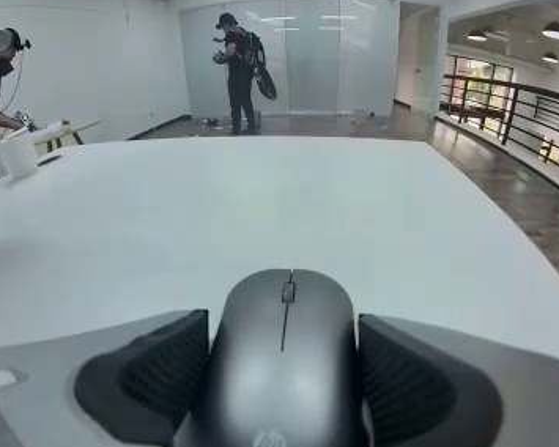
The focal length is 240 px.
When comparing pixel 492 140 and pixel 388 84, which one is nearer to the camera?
pixel 492 140

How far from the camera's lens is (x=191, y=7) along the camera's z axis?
318.2 cm

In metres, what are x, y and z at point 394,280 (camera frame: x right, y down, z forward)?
(0.072, 0.037, 0.141)

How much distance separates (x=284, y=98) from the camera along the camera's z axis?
408.0 cm

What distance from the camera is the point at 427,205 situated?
0.678ft

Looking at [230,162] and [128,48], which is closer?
[230,162]

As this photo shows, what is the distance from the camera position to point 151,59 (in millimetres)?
3129

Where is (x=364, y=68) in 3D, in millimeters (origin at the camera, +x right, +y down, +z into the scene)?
(1506, -2716, 3581)

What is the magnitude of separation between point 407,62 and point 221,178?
5.989 meters

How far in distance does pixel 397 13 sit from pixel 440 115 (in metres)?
2.035

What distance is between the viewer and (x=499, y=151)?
2362 mm

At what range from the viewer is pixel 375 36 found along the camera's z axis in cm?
322.0

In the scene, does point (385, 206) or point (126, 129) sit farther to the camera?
point (126, 129)

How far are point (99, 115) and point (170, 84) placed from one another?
5.577ft

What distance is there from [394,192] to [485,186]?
7.179 ft

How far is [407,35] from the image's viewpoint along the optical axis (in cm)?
385.9

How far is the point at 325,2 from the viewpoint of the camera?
2.995 meters
